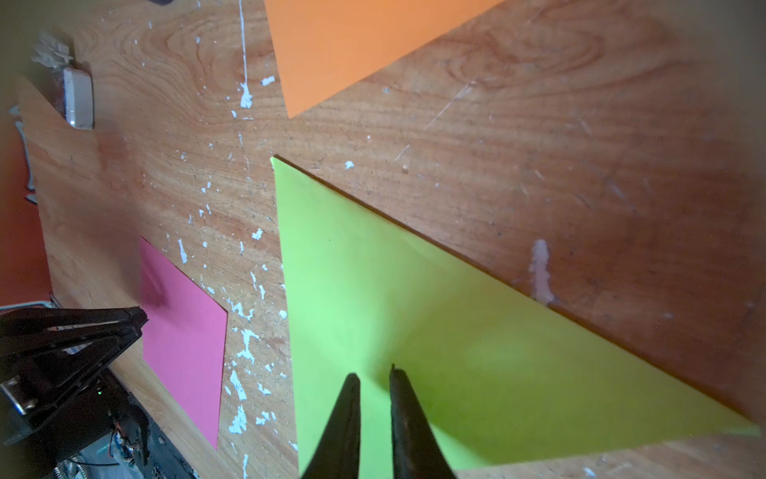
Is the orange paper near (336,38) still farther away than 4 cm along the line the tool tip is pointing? yep
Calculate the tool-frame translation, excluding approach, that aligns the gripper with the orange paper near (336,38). To center the orange paper near (336,38) on the tool axis, the gripper moves 1.9 cm to the left and 10.8 cm up.
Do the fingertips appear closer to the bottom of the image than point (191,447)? Nope.
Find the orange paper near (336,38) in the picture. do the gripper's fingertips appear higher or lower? The gripper's fingertips are lower in the picture.
